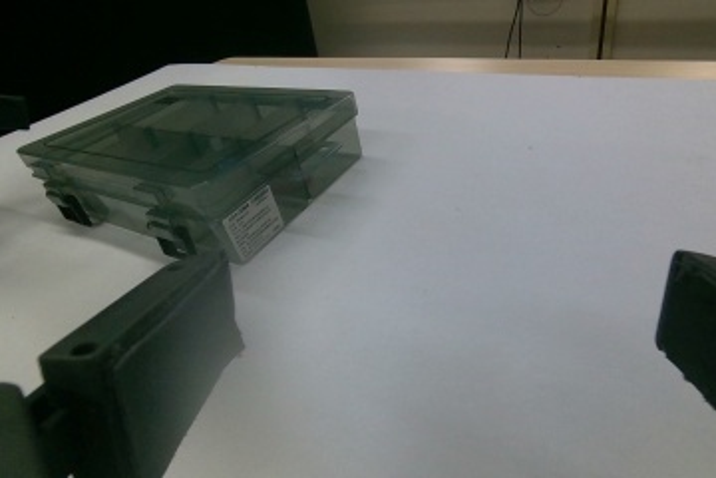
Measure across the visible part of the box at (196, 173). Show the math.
Physical size ~ 20.8 cm
Opposite edges: (28, 167), (336, 178)
Apparent size = sqrt((336 - 28)**2 + (178 - 167)**2) = 308 px
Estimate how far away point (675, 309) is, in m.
0.08
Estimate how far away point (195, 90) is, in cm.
34.9
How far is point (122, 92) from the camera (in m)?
0.57
